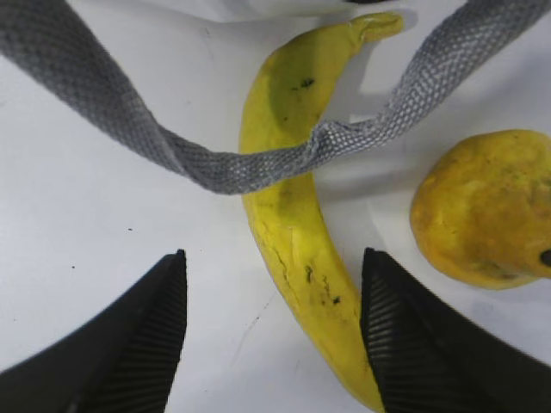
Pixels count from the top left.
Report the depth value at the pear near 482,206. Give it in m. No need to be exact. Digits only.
0.16
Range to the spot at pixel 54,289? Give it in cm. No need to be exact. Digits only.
22
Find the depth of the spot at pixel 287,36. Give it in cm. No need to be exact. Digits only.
21
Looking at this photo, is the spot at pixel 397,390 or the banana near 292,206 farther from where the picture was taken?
banana near 292,206
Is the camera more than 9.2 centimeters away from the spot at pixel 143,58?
yes
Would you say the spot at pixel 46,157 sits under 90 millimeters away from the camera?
no
